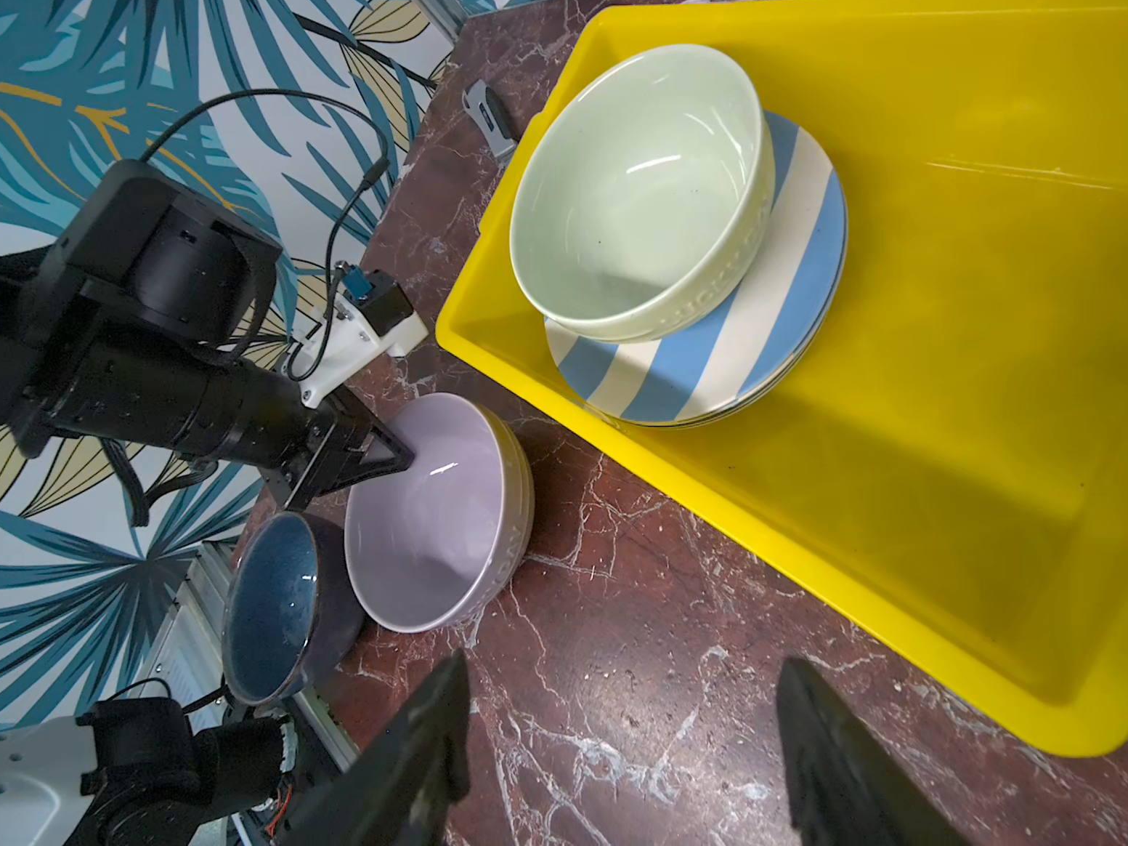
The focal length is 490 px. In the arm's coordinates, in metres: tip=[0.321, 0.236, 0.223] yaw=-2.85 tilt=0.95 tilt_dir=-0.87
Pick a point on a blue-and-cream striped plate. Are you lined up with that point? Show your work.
Blue-and-cream striped plate: pixel (687, 367)
Spot straight below the gripper: (798, 630)
Offset right in the picture ≈ -0.038 m
Offset up in the picture ≈ 0.137 m
Picture right, in the arm's axes = (cos(yaw), sin(yaw)) = (cos(-2.85), sin(-2.85)) = (-0.958, -0.287)
Picture up, in the arm's axes = (-sin(yaw), cos(yaw)) = (0.287, -0.958)
Move = offset right × picture right + offset up × picture up = -0.038 × (-0.958, -0.287) + 0.137 × (0.287, -0.958) = (0.076, -0.120) m
Goal = tip + move = (0.321, 0.236) + (0.076, -0.120) = (0.397, 0.116) m
Length of the move = √(0.076² + (-0.120)²) = 0.142 m
Lined up (within 0.02 m)? 0.142 ≥ 0.02, so no
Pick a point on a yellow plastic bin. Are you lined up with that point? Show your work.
Yellow plastic bin: pixel (991, 352)
Spot straight below the gripper: (798, 630)
Offset right in the picture ≈ 0.114 m
Offset up in the picture ≈ 0.125 m
Picture right, in the arm's axes = (cos(yaw), sin(yaw)) = (cos(-2.85), sin(-2.85)) = (-0.958, -0.287)
Picture up, in the arm's axes = (-sin(yaw), cos(yaw)) = (0.287, -0.958)
Move = offset right × picture right + offset up × picture up = 0.114 × (-0.958, -0.287) + 0.125 × (0.287, -0.958) = (-0.073, -0.152) m
Goal = tip + move = (0.321, 0.236) + (-0.073, -0.152) = (0.248, 0.084) m
Length of the move = √((-0.073)² + (-0.152)²) = 0.169 m
Lined up (within 0.02 m)? 0.169 ≥ 0.02, so no
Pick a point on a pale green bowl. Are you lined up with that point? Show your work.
Pale green bowl: pixel (635, 192)
Spot straight below the gripper: (798, 630)
Offset right in the picture ≈ -0.061 m
Offset up in the picture ≈ 0.253 m
Picture right, in the arm's axes = (cos(yaw), sin(yaw)) = (cos(-2.85), sin(-2.85)) = (-0.958, -0.287)
Picture up, in the arm's axes = (-sin(yaw), cos(yaw)) = (0.287, -0.958)
Move = offset right × picture right + offset up × picture up = -0.061 × (-0.958, -0.287) + 0.253 × (0.287, -0.958) = (0.131, -0.225) m
Goal = tip + move = (0.321, 0.236) + (0.131, -0.225) = (0.452, 0.011) m
Length of the move = √(0.131² + (-0.225)²) = 0.260 m
Lined up (within 0.02 m)? 0.260 ≥ 0.02, so no
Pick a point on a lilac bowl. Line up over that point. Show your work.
Lilac bowl: pixel (424, 517)
Spot straight below the gripper: (798, 630)
Offset right in the picture ≈ -0.291 m
Offset up in the picture ≈ 0.077 m
Picture right, in the arm's axes = (cos(yaw), sin(yaw)) = (cos(-2.85), sin(-2.85)) = (-0.958, -0.287)
Picture up, in the arm's axes = (-sin(yaw), cos(yaw)) = (0.287, -0.958)
Move = offset right × picture right + offset up × picture up = -0.291 × (-0.958, -0.287) + 0.077 × (0.287, -0.958) = (0.301, 0.010) m
Goal = tip + move = (0.321, 0.236) + (0.301, 0.010) = (0.622, 0.246) m
Length of the move = √(0.301² + 0.010²) = 0.301 m
Lined up already (within 0.02 m)? 0.301 ≥ 0.02, so no
